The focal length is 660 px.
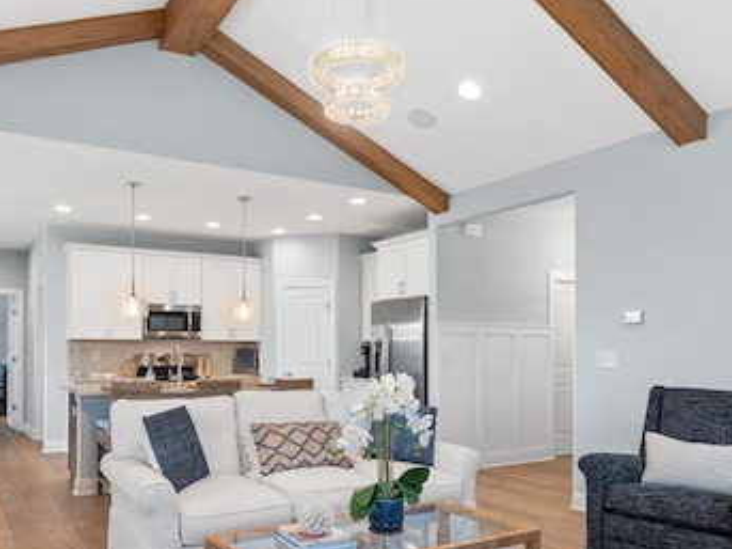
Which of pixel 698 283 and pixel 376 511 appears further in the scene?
pixel 698 283

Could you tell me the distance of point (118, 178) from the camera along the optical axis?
5525 mm

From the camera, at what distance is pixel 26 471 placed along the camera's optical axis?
5.95m

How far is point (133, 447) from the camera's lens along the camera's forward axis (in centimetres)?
332

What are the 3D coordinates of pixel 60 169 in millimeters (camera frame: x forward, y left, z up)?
(5235, 2468, 837)

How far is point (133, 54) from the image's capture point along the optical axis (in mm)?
4901

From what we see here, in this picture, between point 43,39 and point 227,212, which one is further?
point 227,212

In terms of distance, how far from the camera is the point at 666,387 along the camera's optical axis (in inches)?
163

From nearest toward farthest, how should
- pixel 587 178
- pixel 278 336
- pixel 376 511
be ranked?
pixel 376 511 → pixel 587 178 → pixel 278 336

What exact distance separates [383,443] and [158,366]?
602cm

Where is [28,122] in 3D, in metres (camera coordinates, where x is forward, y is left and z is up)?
(4.48, 2.33, 1.04)

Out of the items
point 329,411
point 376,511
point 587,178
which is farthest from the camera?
point 587,178

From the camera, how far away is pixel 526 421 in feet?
22.6

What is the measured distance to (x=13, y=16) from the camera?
3876mm

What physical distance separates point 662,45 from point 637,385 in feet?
7.09

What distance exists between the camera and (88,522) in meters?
4.22

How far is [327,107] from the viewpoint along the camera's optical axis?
336cm

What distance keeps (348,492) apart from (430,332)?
3274mm

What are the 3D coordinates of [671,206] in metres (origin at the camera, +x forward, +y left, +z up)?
(4.50, -1.98, 0.43)

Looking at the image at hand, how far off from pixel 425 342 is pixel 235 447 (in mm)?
3087

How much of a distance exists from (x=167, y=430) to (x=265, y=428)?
634 mm

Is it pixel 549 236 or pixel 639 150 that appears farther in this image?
pixel 549 236

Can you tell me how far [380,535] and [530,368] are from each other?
4.78 meters
